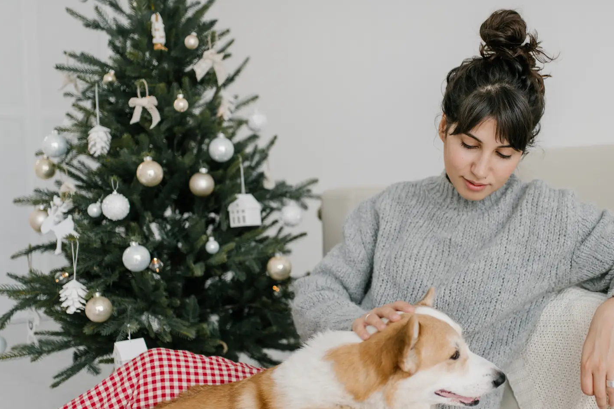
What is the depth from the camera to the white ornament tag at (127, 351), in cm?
184.1
